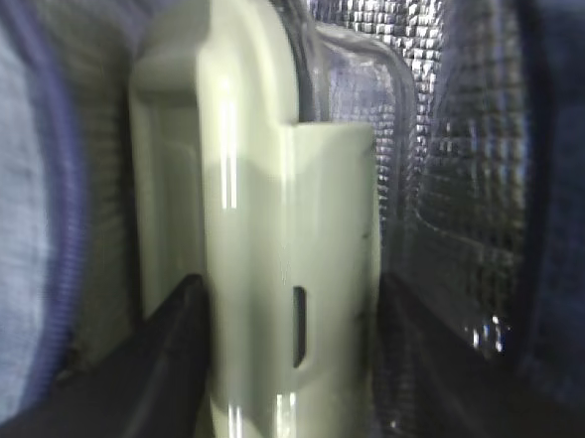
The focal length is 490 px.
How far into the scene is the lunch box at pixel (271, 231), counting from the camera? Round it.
Roughly 10 centimetres.

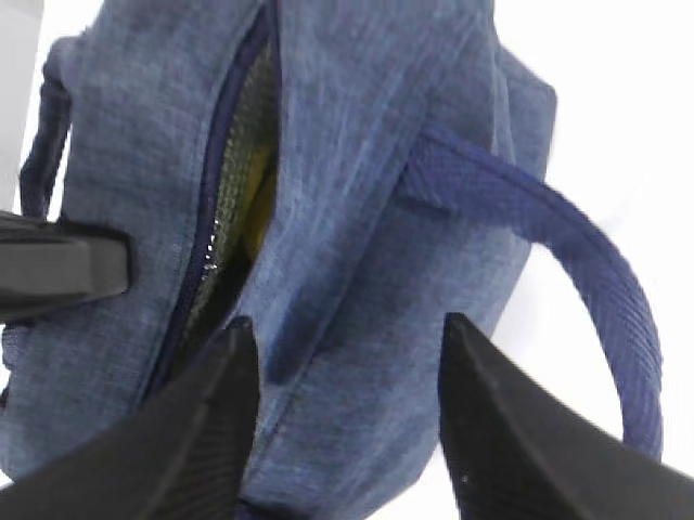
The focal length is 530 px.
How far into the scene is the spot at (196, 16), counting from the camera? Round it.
Roughly 17 centimetres.

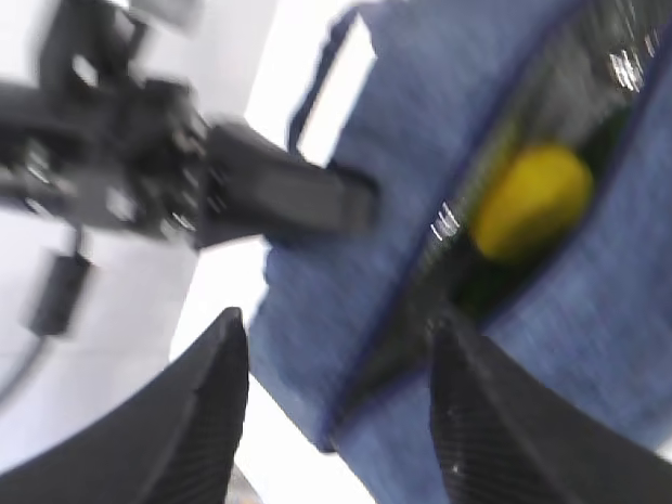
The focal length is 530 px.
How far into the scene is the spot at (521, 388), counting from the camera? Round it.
Roughly 9 centimetres.

